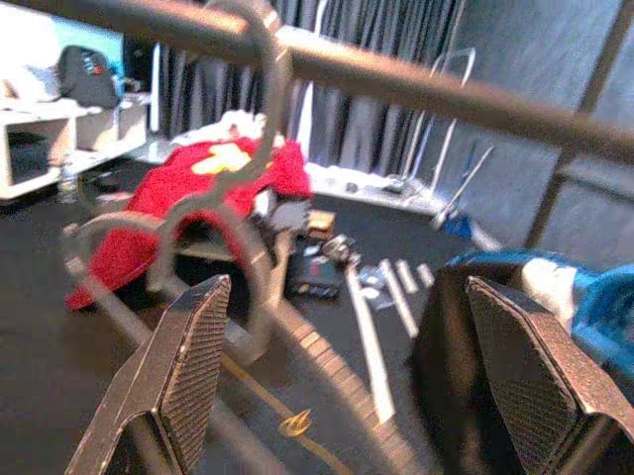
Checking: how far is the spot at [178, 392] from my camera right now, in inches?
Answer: 2.9 in
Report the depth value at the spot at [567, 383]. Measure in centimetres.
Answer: 7.0 cm
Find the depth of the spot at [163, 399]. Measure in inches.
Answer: 2.7 in
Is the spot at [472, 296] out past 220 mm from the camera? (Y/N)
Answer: N
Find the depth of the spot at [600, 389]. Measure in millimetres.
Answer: 67 mm
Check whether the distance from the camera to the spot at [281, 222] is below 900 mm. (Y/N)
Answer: N
